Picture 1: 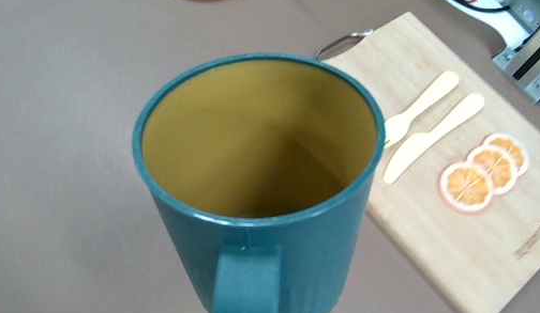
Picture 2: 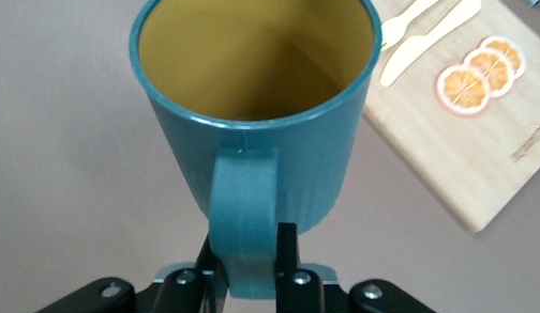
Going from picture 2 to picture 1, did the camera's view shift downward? no
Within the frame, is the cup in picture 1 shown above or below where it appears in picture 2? below
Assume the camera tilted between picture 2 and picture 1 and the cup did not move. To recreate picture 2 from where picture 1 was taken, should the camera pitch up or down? down
